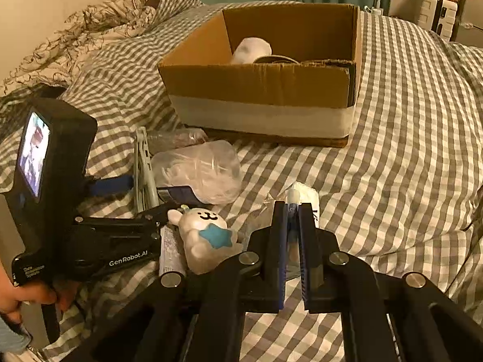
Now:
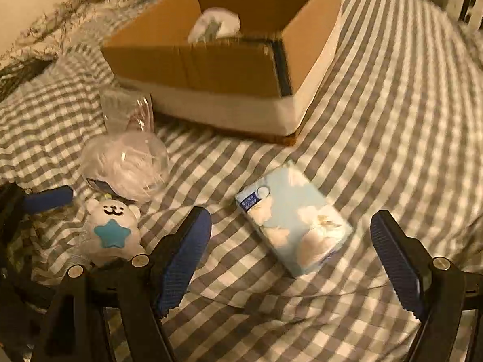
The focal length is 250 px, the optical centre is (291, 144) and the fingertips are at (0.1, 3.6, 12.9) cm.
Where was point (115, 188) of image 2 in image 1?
[197, 197]
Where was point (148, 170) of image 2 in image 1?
[222, 179]
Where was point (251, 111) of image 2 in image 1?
[318, 120]
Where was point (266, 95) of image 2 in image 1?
[336, 106]
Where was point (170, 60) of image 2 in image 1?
[249, 79]
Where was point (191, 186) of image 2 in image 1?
[270, 188]
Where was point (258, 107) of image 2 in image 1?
[325, 116]
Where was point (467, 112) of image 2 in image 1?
[459, 110]
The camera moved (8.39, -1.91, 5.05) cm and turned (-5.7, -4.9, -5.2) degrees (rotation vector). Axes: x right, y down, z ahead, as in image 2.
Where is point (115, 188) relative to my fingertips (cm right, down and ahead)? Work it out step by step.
In image 1: (197, 197)
Lens distortion: too large to triangulate
Depth: about 18.3 cm
Right of the camera: about -15.9 cm
Down from the camera: about 4.0 cm
Offset = (right, down, depth) - fingertips = (-15.9, 4.0, 18.3) - (0.1, 3.6, 12.9) = (-16.0, 0.4, 5.4) cm
Between the fingers? no
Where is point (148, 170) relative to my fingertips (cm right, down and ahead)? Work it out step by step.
In image 1: (222, 179)
Lens distortion: too large to triangulate
Depth: about 20.8 cm
Right of the camera: about -13.5 cm
Down from the camera: about 2.5 cm
Offset = (right, down, depth) - fingertips = (-13.5, 2.5, 20.8) - (0.1, 3.6, 12.9) = (-13.6, -1.1, 7.9) cm
Between the fingers? no
